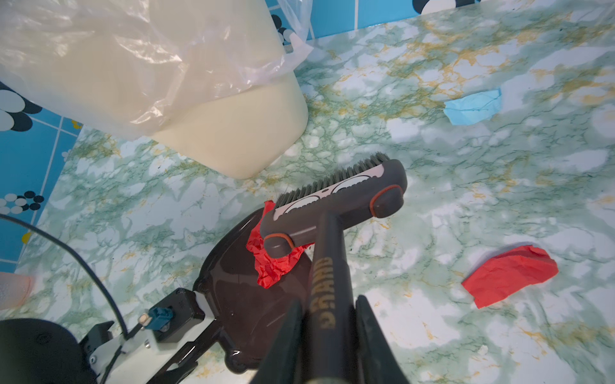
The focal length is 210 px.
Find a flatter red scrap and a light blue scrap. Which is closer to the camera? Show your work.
Flatter red scrap: at (510, 274), depth ≈ 22.9 cm
Light blue scrap: at (473, 108), depth ≈ 29.4 cm
Depths: 22.9 < 29.4
Closer to the camera: flatter red scrap
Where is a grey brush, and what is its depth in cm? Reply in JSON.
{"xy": [332, 205], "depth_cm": 15.8}
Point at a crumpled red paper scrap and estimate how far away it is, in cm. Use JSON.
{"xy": [276, 266], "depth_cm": 29.0}
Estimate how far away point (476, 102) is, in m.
0.293
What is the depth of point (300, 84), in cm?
41.1
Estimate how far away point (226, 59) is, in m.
0.181
